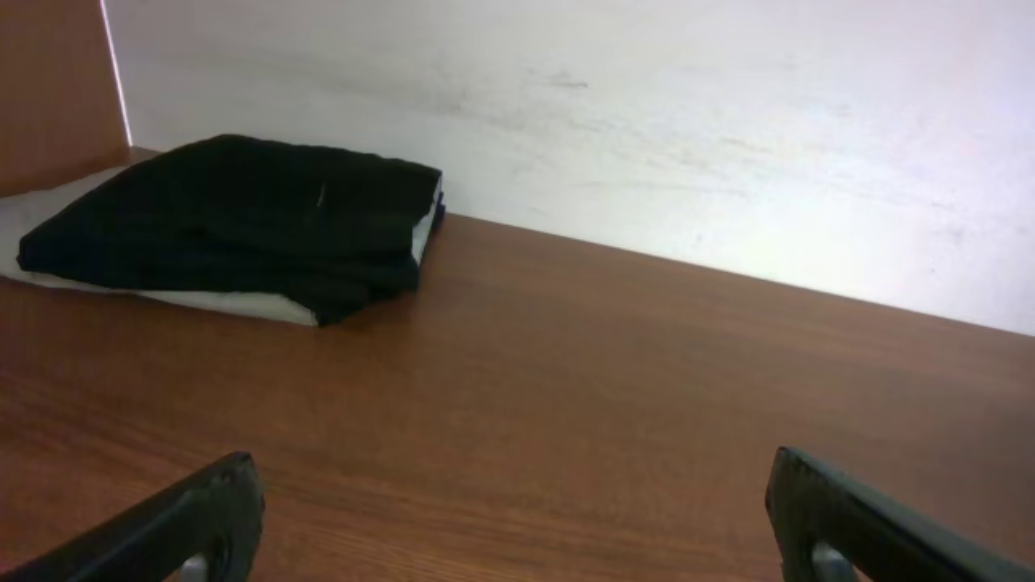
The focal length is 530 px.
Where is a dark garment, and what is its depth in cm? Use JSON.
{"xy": [246, 212], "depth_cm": 42.2}
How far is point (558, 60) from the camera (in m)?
0.539
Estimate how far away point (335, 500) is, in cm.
27.5
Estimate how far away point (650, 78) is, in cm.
53.5
